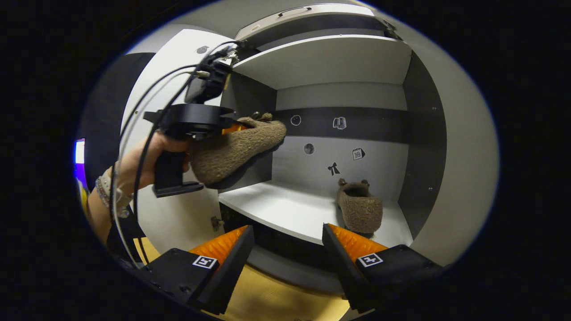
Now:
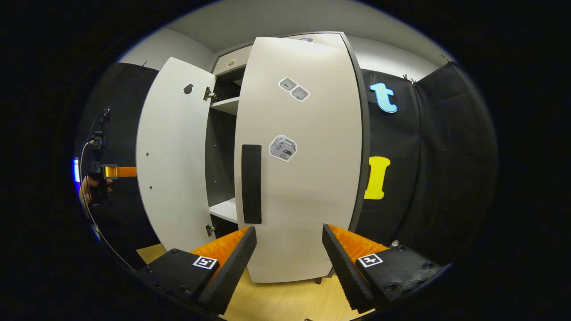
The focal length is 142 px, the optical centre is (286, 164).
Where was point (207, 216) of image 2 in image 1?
[215, 207]
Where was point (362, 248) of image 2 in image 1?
on the gripper
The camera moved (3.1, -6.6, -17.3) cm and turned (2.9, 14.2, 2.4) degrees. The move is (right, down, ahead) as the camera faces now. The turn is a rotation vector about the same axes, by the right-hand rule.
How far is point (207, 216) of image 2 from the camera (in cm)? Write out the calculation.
Match in image 1: (215, 207)
Lens distortion: too large to triangulate
Depth ≈ 46.0 cm
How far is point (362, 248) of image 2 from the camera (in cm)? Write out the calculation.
Match in image 1: it moves with the camera, so can't triangulate
Depth ≈ 7.9 cm
